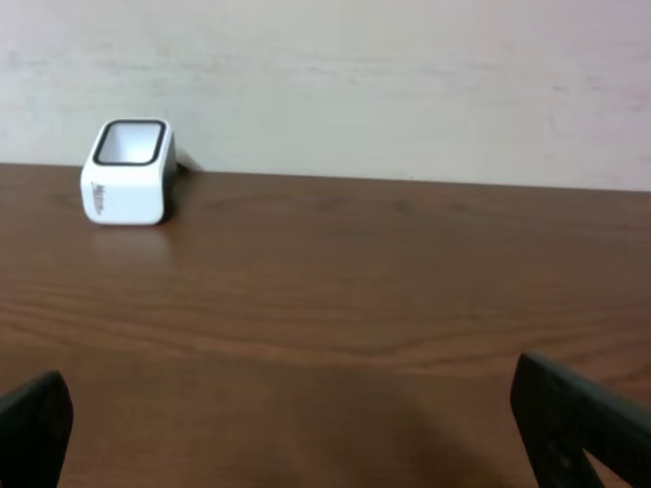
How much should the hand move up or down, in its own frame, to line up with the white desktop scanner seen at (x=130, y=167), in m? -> Down: 0.050 m
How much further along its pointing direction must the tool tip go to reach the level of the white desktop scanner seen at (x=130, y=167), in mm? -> 385 mm
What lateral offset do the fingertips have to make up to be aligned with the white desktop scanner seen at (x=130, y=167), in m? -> Left: 0.161 m
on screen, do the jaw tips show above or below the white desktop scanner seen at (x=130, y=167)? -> Below
